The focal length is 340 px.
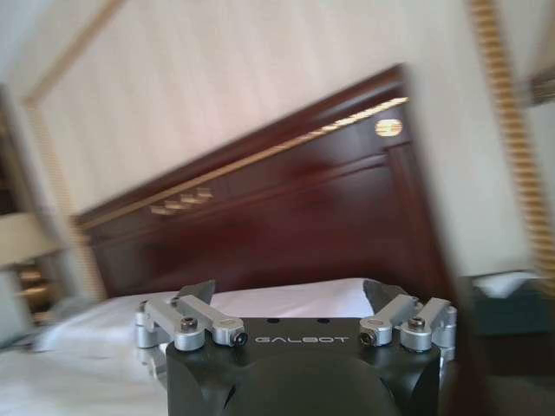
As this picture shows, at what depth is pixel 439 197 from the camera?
88.6 centimetres

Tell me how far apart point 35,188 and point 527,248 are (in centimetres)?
276.1

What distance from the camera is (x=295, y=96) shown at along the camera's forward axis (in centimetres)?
105.5

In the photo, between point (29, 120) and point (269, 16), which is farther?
point (29, 120)

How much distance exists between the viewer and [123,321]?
1313 millimetres

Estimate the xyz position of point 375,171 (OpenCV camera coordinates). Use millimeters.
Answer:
(276, -107, 925)

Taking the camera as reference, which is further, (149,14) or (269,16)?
(149,14)

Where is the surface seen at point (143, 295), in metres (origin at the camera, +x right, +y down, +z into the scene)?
(-0.668, 0.434, 1.731)

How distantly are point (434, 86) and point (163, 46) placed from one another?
3.378 ft

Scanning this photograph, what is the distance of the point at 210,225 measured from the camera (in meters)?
1.346

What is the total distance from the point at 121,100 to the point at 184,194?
1.943 feet

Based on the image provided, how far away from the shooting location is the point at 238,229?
1265 mm

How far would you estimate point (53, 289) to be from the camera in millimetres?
2169

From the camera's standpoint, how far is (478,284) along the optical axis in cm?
68.1

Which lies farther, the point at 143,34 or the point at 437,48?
the point at 143,34

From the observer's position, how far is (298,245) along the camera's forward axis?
112.6 cm

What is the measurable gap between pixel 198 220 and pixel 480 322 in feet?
3.352
